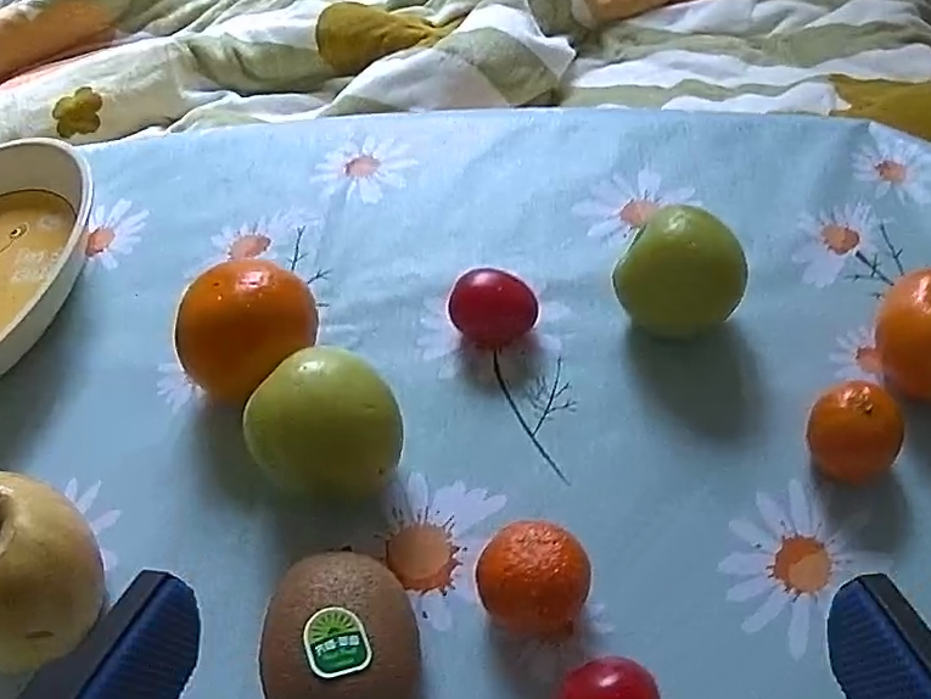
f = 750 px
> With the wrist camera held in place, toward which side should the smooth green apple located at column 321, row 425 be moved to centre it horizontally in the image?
Right
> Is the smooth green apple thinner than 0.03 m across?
No
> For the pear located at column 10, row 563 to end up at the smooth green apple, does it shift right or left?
Right
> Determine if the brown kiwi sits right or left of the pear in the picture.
Right
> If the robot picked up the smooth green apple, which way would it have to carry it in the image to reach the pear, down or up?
Down
